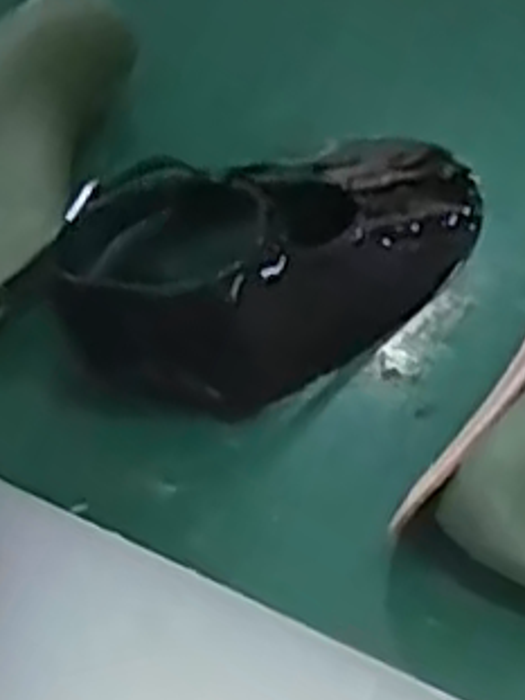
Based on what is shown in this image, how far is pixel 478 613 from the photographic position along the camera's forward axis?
506 millimetres

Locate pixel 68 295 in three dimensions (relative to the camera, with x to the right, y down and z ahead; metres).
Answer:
(-0.082, -0.022, 0.571)

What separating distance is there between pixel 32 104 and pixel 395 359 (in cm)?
21.3

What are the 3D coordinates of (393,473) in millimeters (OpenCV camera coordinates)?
(55, 52, 561)

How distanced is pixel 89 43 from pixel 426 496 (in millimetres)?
312

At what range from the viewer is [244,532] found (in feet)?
1.785

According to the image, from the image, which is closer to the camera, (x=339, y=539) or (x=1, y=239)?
(x=339, y=539)

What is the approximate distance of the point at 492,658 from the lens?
49.7 cm

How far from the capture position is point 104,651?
0.432 meters

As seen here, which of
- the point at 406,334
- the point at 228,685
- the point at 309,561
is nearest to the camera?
the point at 228,685

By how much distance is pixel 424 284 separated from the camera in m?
0.632

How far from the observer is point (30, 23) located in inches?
25.99

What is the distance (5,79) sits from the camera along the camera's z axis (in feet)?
2.103

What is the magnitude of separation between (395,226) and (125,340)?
142 millimetres

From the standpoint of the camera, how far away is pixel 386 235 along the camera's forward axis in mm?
616

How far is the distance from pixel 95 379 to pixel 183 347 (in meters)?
0.049

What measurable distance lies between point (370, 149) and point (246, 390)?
176mm

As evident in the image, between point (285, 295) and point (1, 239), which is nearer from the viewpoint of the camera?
point (285, 295)

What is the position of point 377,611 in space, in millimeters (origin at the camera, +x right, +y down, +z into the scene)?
(45, 102, 516)

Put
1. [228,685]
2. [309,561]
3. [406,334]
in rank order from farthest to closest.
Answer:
[406,334] > [309,561] > [228,685]

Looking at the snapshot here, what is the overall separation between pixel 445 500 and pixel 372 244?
0.501 feet

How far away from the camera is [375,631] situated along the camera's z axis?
0.510 metres
